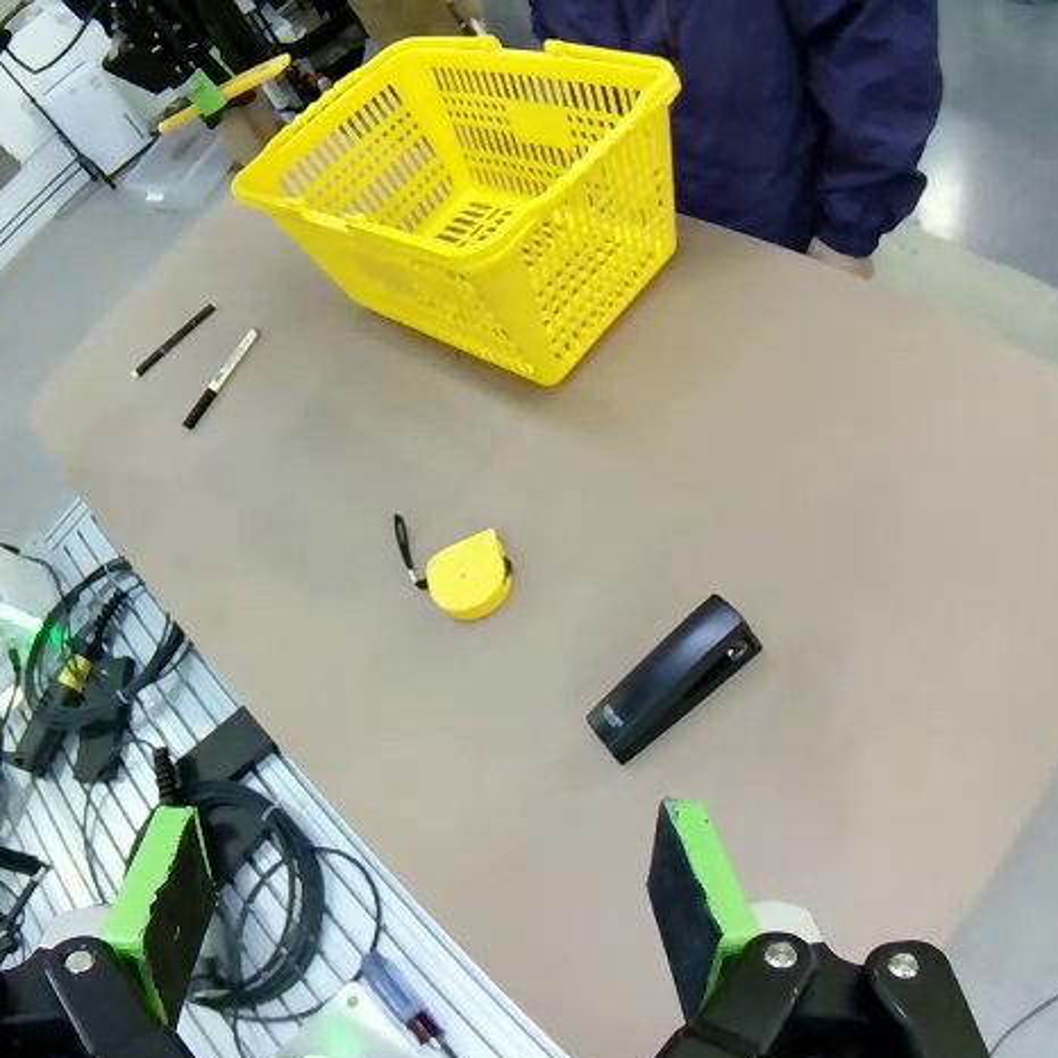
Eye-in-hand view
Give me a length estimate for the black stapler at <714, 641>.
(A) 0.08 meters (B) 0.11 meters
B
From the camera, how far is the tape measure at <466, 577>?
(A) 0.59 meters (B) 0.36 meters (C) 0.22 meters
A
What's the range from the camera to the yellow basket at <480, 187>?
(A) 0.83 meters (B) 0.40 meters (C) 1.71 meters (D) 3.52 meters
A
